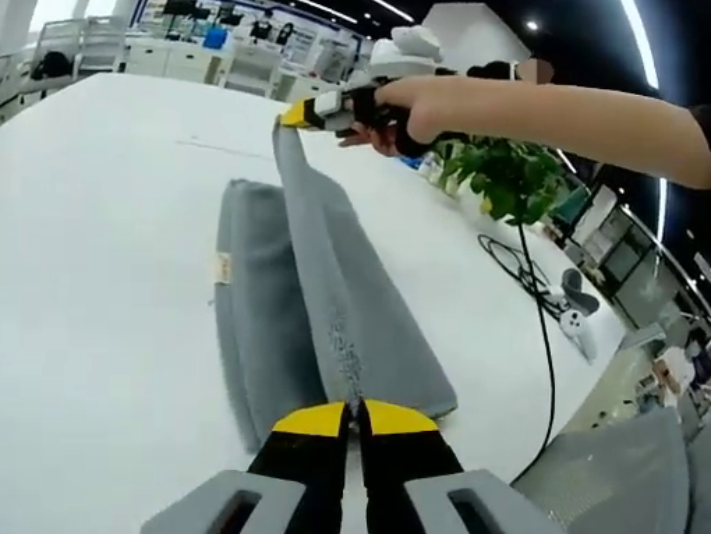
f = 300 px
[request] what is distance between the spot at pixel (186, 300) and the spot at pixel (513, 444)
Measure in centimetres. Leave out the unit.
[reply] 34.8
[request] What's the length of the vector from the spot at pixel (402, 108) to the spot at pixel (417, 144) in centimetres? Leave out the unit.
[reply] 3.9
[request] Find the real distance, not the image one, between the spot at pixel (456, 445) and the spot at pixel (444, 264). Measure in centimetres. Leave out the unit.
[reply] 32.1
